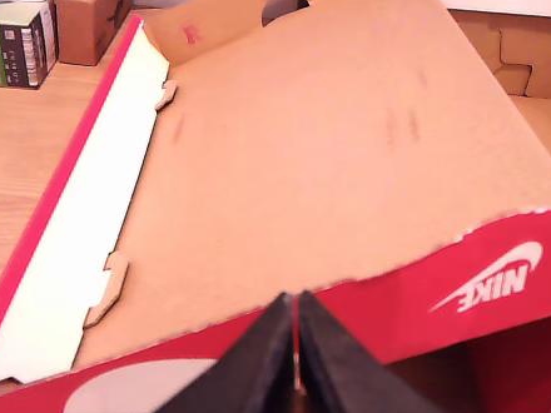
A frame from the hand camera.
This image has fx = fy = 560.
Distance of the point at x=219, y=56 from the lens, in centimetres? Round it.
Approximately 43 centimetres

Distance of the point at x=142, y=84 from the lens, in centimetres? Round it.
Approximately 39 centimetres

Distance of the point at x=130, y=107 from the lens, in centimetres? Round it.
Approximately 37 centimetres

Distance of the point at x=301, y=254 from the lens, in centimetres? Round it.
Approximately 22 centimetres

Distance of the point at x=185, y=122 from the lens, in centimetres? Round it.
Approximately 37 centimetres

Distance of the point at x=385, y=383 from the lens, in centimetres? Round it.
Approximately 9 centimetres

